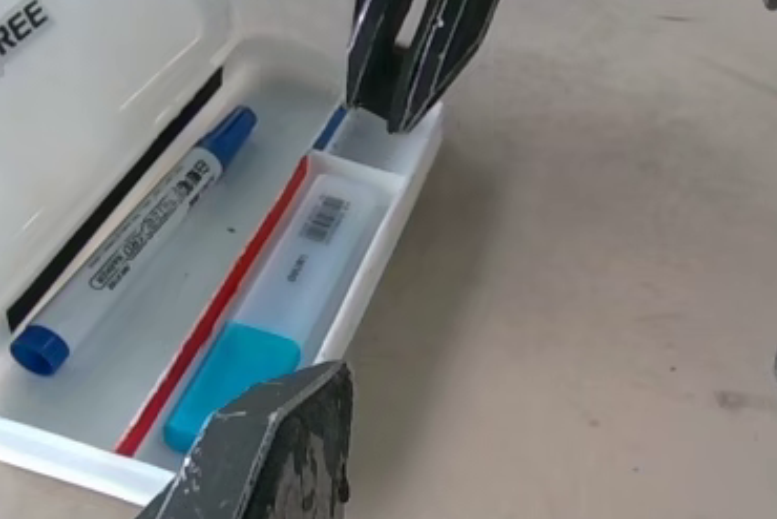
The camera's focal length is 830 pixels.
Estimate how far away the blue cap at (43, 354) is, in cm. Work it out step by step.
Actual size ≈ 1.3 cm
Edges: (22, 333), (57, 368)
Apparent size = sqrt((57 - 22)^2 + (368 - 333)^2) = 49 px
Depth = focal length * actual size / apparent size = 830 * 1.3 / 49 = 22.0 cm
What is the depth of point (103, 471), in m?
0.195
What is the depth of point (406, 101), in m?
0.263
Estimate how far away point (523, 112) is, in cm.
34.4
